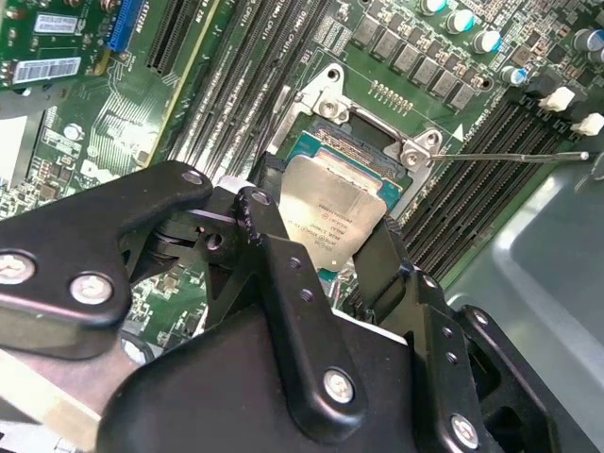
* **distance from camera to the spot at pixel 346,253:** 15.6 cm.
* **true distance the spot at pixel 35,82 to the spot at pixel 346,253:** 12.6 cm.
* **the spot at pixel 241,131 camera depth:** 17.6 cm.
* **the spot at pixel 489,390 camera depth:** 10.2 cm.
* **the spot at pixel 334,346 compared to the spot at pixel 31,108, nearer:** The spot at pixel 334,346.
